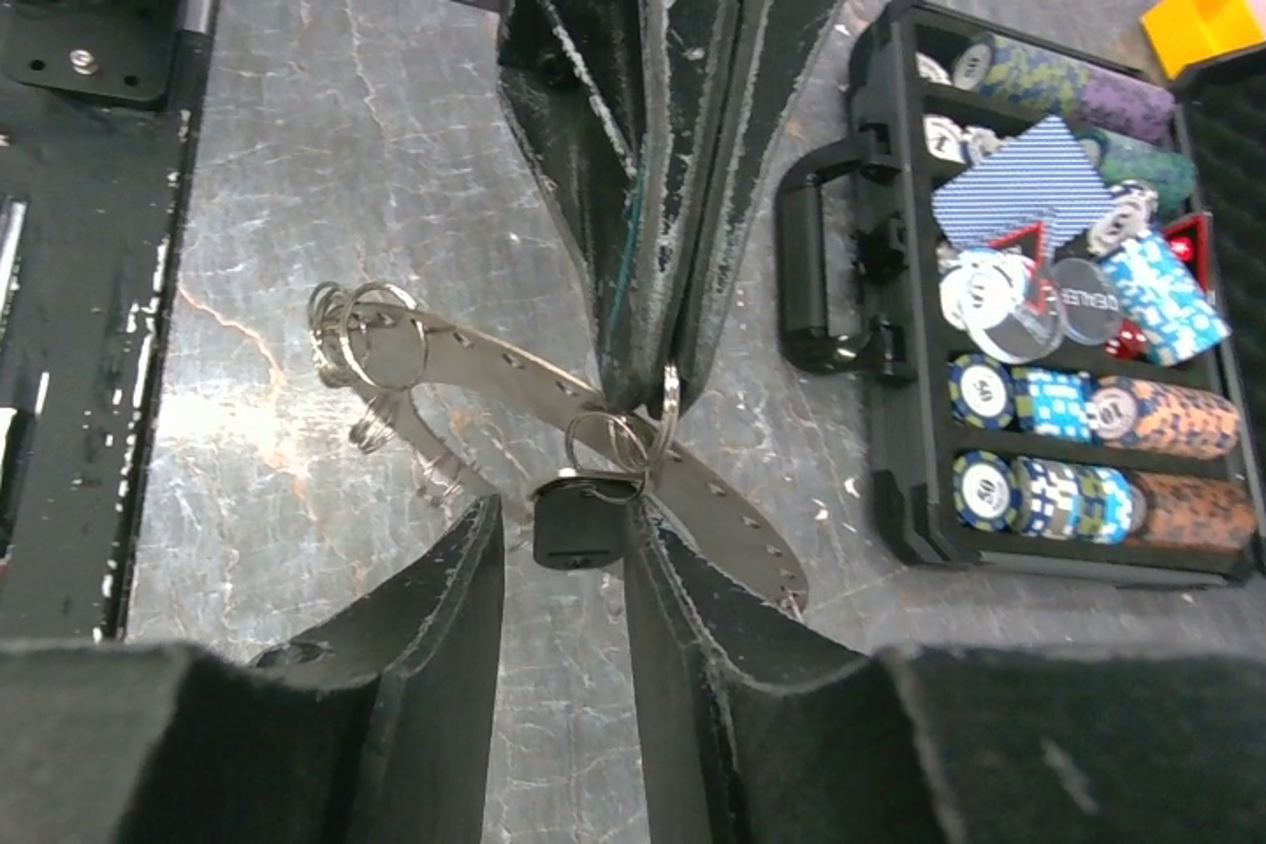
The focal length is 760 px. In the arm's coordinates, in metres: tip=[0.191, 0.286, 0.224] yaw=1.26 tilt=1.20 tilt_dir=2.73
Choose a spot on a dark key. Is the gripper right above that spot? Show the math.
Dark key: pixel (577, 502)
Spot straight below the gripper: (563, 509)
Gap right in the picture ≈ 0.001 m
Gap up in the picture ≈ 0.000 m
Picture right, in the arm's axes = (cos(yaw), sin(yaw)) = (cos(1.26), sin(1.26)) = (0.306, 0.952)
Picture up, in the arm's axes = (-sin(yaw), cos(yaw)) = (-0.952, 0.306)
Move = gap right * picture right + gap up * picture up = 0.001 * (0.306, 0.952) + 0.000 * (-0.952, 0.306) = (0.000, 0.001) m
Target = tip + move = (0.191, 0.286) + (0.000, 0.001) = (0.191, 0.287) m
Distance to move = sqrt(0.000^2 + 0.001^2) = 0.001 m
Lined up (within 0.02 m)? 0.001 < 0.02, so yes
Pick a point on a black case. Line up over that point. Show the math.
Black case: pixel (902, 350)
Spot straight below the gripper: (563, 509)
Gap right in the picture ≈ 0.219 m
Gap up in the picture ≈ 0.121 m
Picture right, in the arm's axes = (cos(yaw), sin(yaw)) = (cos(1.26), sin(1.26)) = (0.306, 0.952)
Picture up, in the arm's axes = (-sin(yaw), cos(yaw)) = (-0.952, 0.306)
Move = gap right * picture right + gap up * picture up = 0.219 * (0.306, 0.952) + 0.121 * (-0.952, 0.306) = (-0.048, 0.246) m
Target = tip + move = (0.191, 0.286) + (-0.048, 0.246) = (0.143, 0.532) m
Distance to move = sqrt((-0.048)^2 + 0.246^2) = 0.251 m
Already lined up (within 0.02 m)? 0.251 >= 0.02, so no
